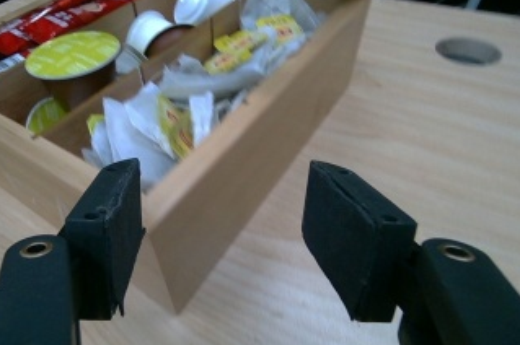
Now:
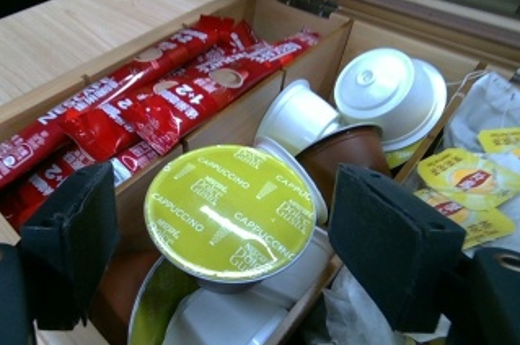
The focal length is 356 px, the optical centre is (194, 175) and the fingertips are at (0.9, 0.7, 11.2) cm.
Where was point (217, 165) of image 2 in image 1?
[69, 38]
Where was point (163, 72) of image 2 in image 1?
[54, 12]
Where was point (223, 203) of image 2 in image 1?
[69, 52]
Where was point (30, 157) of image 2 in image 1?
out of view
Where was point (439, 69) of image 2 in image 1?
out of view
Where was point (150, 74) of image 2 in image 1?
[45, 13]
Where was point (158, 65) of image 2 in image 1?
[51, 9]
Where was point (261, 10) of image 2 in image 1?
out of view
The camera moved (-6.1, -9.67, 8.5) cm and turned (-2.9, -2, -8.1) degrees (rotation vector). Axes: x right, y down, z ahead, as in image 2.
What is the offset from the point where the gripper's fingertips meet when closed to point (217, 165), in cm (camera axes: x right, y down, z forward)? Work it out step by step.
Same point in image 1: (69, 38)
Lens distortion: small
Without the rotation = (69, 38) rotated by (2.9, 2, 8.1) degrees = (102, 3)
Parallax in y = 3 - 165 = -162 px
Pixels from centre = 3 - 175 = -172 px
Depth = (focal length * move down - pixels from centre * move ahead) / parallax = (356 * (-9.67) - (-172) * 8.5) / (-162) = (-3442.52 - (-1462)) / (-162) = -1980.52 / (-162) = 12.2 cm
Right of the camera = (x - centre x) * depth / focal length = (217 - 194) * 12.2 / 356 = 0.8 cm
Down from the camera = (y - centre y) * depth / focal length = (165 - 175) * 12.2 / 356 = -0.3 cm
From the fingertips = (right, down, depth) - fingertips = (0.8, -0.3, 12.2) - (0.9, 0.7, 11.2) = (-0.1, -1.0, 1.0) cm
Would closing now pinch that exact spot? maybe
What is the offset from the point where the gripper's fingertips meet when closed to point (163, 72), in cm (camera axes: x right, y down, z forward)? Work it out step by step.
Same point in image 1: (54, 12)
Lens distortion: small
Without the rotation = (54, 12) rotated by (2.9, 2, 8.1) degrees = (91, -26)
Parallax in y = -26 - 72 = -98 px
Pixels from centre = -26 - 175 = -201 px
Depth = (focal length * move down - pixels from centre * move ahead) / parallax = (356 * (-9.67) - (-201) * 8.5) / (-98) = (-3442.52 - (-1708.5)) / (-98) = -1734.02 / (-98) = 17.7 cm
Right of the camera = (x - centre x) * depth / focal length = (163 - 194) * 17.7 / 356 = -1.5 cm
Down from the camera = (y - centre y) * depth / focal length = (72 - 175) * 17.7 / 356 = -5.1 cm
From the fingertips = (right, down, depth) - fingertips = (-1.5, -5.1, 17.7) - (0.9, 0.7, 11.2) = (-2.4, -5.8, 6.5) cm
Would closing now pinch that exact spot? no
